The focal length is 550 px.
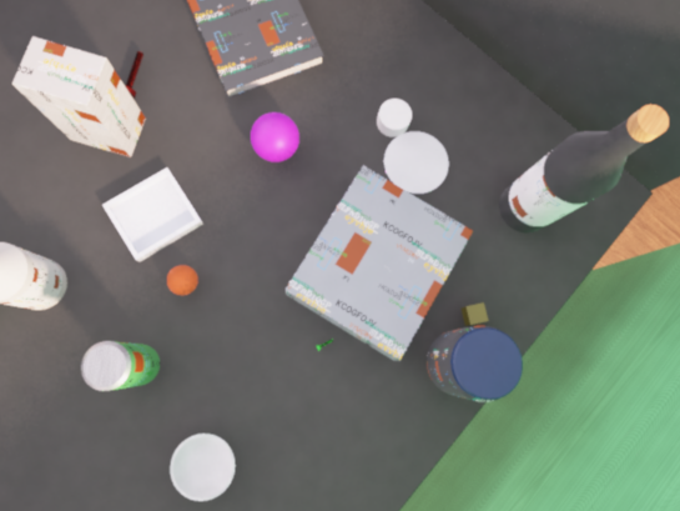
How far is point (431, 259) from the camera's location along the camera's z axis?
724 mm

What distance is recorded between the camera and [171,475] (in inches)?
26.93

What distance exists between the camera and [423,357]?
0.756 m

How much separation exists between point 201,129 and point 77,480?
495 millimetres

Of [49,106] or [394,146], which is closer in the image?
[49,106]

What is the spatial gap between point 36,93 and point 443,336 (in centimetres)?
57.0

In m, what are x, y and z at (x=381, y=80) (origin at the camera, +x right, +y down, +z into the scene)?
(0.062, -0.262, 0.828)

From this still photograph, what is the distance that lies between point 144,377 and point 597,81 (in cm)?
73.2

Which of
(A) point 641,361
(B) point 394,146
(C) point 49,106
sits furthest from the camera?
(B) point 394,146

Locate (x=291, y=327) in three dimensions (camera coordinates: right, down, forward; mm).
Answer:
(-66, 99, 752)

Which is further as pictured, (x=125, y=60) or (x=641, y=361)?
(x=125, y=60)

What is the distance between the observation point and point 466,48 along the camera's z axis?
848 mm

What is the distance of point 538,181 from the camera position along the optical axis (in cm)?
67.2

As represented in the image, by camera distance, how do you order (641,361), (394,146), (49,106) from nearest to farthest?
(49,106)
(641,361)
(394,146)

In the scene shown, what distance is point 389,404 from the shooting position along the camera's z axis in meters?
0.742

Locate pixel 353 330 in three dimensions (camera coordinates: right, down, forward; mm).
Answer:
(17, 95, 700)

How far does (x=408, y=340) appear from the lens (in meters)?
0.702

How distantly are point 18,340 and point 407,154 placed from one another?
58.8 centimetres

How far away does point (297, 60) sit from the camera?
802 millimetres

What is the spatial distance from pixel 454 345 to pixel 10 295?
514 millimetres

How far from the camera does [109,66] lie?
0.645 m

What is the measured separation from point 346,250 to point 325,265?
34 millimetres
